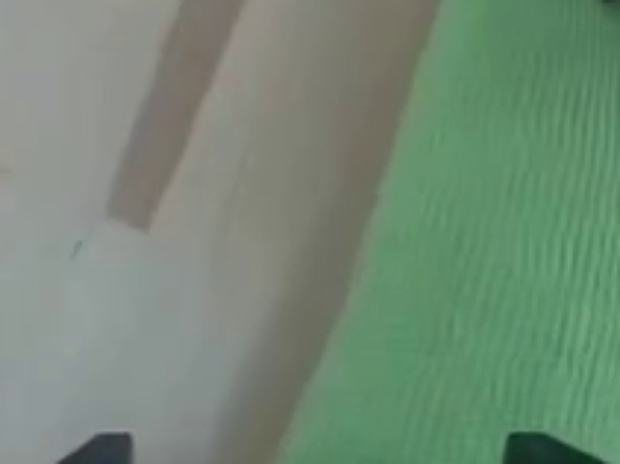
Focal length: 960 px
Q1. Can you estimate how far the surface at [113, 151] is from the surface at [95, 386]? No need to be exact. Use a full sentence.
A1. A straight line from the surface at [95, 386] to the surface at [113, 151] would be 4 centimetres long.

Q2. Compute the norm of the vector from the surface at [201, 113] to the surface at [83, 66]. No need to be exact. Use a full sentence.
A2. Taking depth into account, the surface at [201, 113] and the surface at [83, 66] are 2 centimetres apart.

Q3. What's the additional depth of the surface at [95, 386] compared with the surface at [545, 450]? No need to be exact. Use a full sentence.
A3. The difference in camera distance, the surface at [95, 386] minus the surface at [545, 450], is 5 centimetres.

